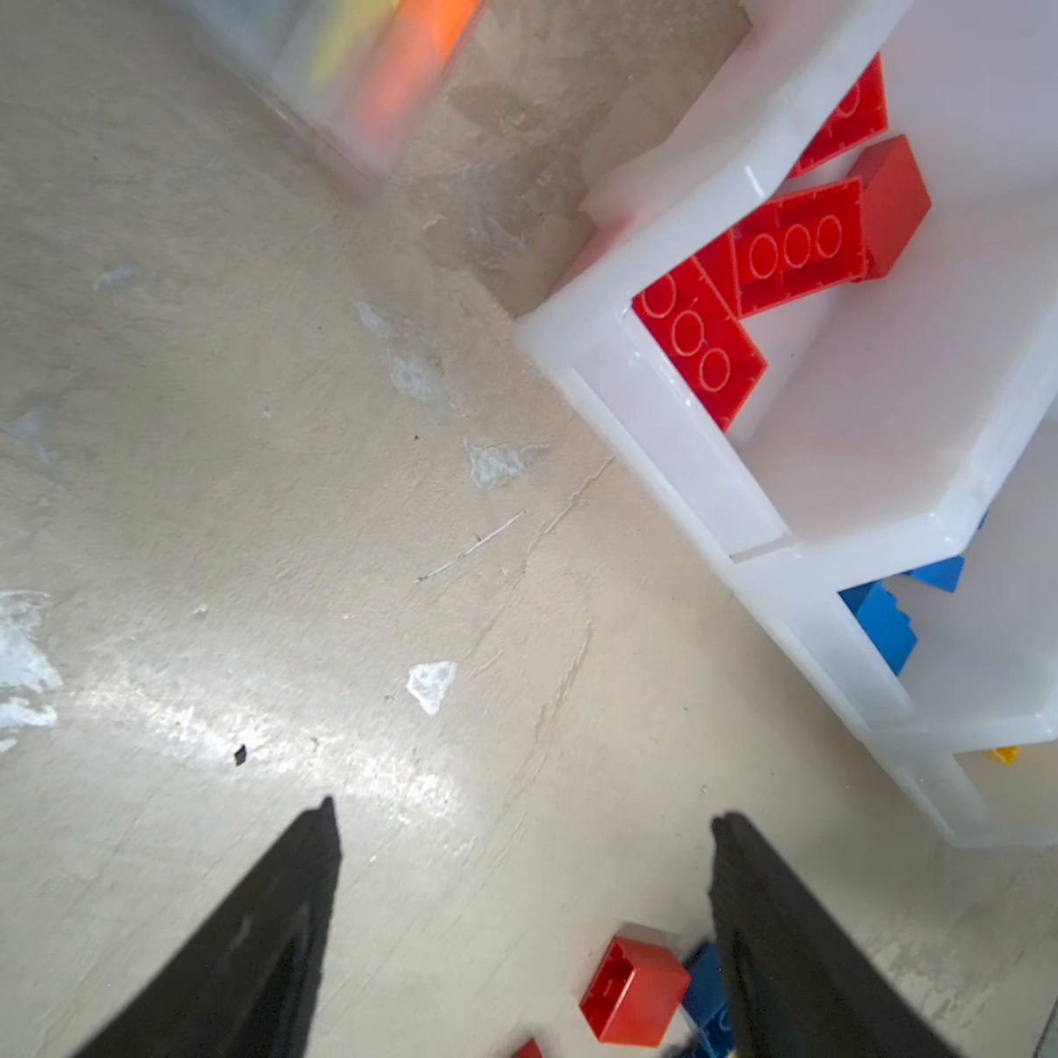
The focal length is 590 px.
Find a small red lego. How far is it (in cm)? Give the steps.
Position in the image: (640, 982)
Opposite edges: (595, 976), (674, 1015)
Span in pixels = sqrt((674 - 595)**2 + (1015 - 976)**2) = 88 px
Real span ~ 4.0 cm
Distance = focal length * real span / span in pixels = 590 * 4.0 / 88 = 26.8 cm
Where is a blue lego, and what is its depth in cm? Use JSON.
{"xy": [893, 637], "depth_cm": 24.9}
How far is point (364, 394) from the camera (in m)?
0.169
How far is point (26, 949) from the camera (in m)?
0.154
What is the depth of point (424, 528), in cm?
18.4
